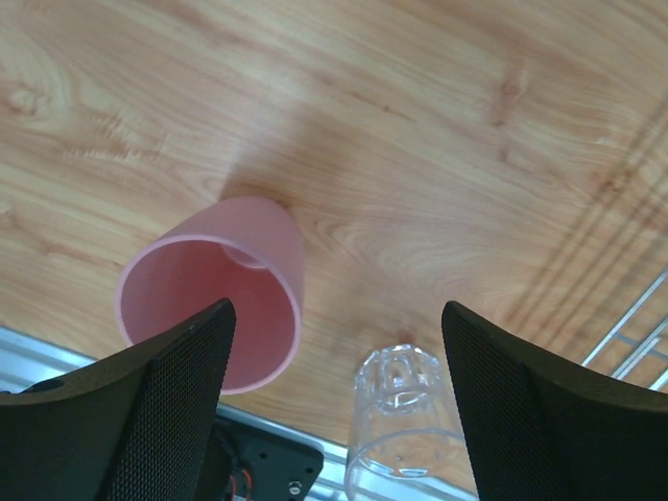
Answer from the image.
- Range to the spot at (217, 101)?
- 0.234 m
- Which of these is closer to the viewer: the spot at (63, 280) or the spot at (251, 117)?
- the spot at (251, 117)
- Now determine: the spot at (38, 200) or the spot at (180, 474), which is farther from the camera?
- the spot at (38, 200)
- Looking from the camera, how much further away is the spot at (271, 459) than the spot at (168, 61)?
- 0.114 m
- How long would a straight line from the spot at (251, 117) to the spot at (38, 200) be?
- 0.151 m
